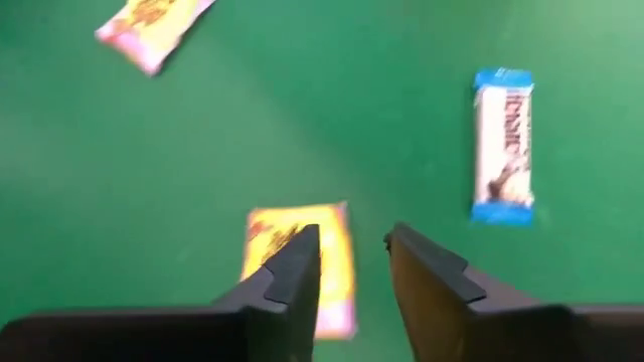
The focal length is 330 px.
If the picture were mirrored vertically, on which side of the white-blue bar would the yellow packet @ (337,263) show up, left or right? Left.
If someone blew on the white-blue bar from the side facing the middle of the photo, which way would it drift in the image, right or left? Right.
